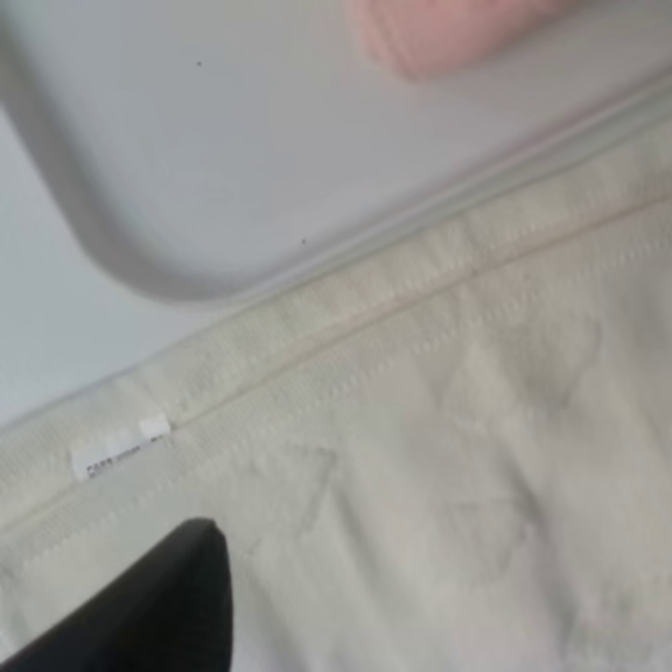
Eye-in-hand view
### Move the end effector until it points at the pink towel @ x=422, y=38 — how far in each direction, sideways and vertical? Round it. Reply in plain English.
1 cm to the left and 6 cm up in the gripper's own frame.

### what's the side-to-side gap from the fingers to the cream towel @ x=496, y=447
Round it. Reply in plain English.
1 cm to the right, roughly.

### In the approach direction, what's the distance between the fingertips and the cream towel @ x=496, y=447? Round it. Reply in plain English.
I'd say 12 cm.

